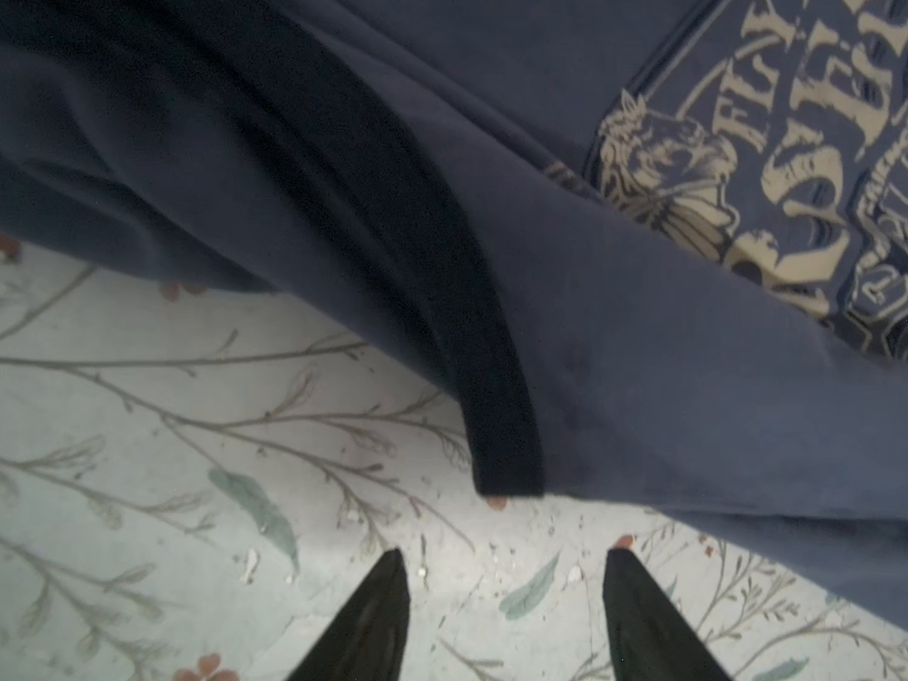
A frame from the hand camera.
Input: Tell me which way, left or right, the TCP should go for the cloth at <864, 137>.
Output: Right.
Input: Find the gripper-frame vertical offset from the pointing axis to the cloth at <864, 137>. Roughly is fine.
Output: Up by 3 inches.
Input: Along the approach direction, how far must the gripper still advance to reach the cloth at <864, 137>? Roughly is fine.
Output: 4 inches.
